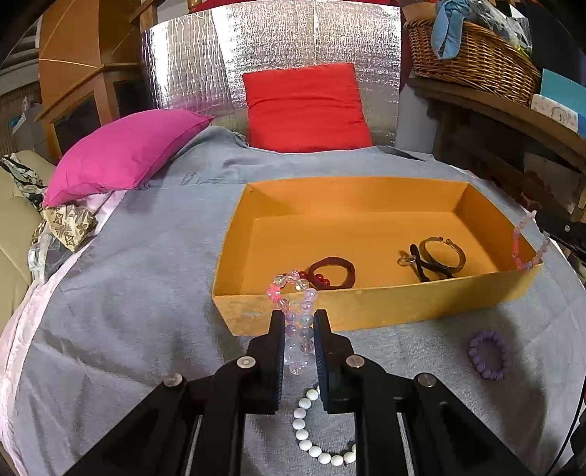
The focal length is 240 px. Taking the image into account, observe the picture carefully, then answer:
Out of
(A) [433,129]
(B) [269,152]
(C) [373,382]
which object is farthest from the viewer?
(A) [433,129]

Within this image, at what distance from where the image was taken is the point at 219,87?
74.4 cm

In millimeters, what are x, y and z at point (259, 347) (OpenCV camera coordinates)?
(-13, 42, 83)

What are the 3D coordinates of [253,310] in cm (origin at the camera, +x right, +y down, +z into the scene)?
(-3.1, 5.7, 17.7)

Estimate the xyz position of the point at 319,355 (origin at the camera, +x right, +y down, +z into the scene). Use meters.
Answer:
(0.010, 0.045, 0.083)

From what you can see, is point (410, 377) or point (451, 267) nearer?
point (410, 377)

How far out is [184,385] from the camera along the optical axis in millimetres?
57

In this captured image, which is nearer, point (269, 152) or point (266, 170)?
point (266, 170)

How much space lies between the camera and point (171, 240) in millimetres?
337

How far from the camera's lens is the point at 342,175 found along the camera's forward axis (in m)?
0.466

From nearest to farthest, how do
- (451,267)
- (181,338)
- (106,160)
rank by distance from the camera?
(181,338) < (451,267) < (106,160)

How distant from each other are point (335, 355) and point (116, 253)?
409 mm

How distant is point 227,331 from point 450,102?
2.946 feet

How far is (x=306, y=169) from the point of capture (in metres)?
0.506

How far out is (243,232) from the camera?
0.947 ft

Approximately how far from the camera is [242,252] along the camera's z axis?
0.908 feet

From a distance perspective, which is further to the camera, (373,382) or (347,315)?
(347,315)

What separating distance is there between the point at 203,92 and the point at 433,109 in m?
0.978

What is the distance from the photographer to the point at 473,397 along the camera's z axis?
125 millimetres

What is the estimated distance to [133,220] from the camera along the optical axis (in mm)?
398

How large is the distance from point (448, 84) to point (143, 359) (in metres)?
0.961

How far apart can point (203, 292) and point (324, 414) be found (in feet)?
0.605
